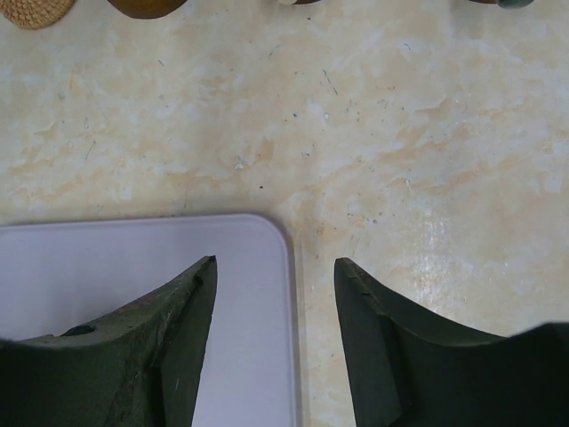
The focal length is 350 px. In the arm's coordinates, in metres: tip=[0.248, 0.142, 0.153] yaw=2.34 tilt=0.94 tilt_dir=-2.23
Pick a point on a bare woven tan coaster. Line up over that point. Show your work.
Bare woven tan coaster: at (28, 13)
Where the gripper would land: (310, 250)
Gap right in the image ≈ -0.266 m
Gap up in the image ≈ 0.220 m
Image right, in the arm's axes = (cos(yaw), sin(yaw)) = (cos(2.34), sin(2.34)) = (-0.696, 0.718)
Image up, in the arm's axes = (-sin(yaw), cos(yaw)) = (-0.718, -0.696)
Move = gap right · image right + gap up · image up = -0.266 · (-0.696, 0.718) + 0.220 · (-0.718, -0.696) = (0.027, -0.344) m
New position = tip + move = (0.248, 0.142) + (0.027, -0.344) = (0.275, -0.202) m
Length of the move = √(0.027² + (-0.344)²) = 0.345 m
Lined up to begin with (within 0.02 m)? 0.345 ≥ 0.02, so no
